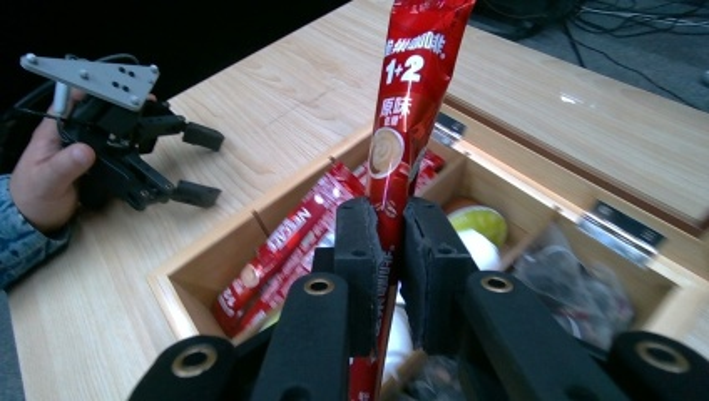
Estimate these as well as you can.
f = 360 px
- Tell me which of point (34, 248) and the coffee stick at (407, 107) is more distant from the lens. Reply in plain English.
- Point (34, 248) is farther.
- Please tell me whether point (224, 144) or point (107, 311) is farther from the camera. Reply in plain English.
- I think point (224, 144).
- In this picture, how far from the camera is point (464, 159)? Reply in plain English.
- The camera is 25.7 centimetres from point (464, 159).
